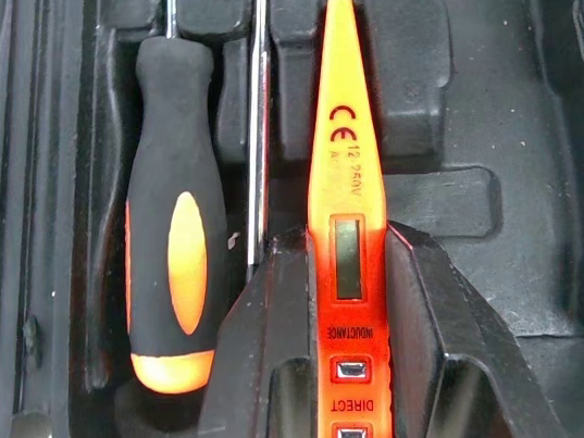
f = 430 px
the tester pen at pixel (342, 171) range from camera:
4 inches.
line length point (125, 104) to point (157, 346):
2 inches.
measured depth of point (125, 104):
4 inches.
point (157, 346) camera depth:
4 inches.
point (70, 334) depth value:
4 inches.
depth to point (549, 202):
4 inches.
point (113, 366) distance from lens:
4 inches.
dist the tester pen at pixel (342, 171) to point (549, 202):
2 inches.
